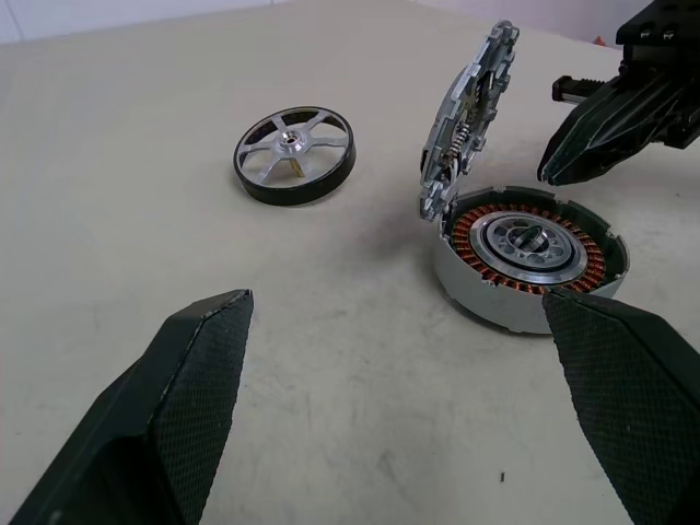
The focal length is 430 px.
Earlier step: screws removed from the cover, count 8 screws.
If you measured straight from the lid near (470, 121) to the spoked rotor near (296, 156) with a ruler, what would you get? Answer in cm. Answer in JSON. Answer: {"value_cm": 12.2}
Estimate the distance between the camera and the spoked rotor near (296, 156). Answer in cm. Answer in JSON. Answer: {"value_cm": 26.7}
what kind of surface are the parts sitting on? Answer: They're on a plain, light-coloured surface with some scuffs and marks.
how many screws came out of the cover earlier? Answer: 8 screws
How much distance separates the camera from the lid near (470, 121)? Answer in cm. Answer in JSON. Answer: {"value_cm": 17.7}
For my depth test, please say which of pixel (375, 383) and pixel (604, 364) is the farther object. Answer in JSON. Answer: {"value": "pixel (375, 383)"}
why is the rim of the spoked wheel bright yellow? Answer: It isn't yellow, the rim of the spoked wheel is black.
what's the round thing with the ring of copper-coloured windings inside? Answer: It looks like an electric motor's stator in a round, light grey housing.
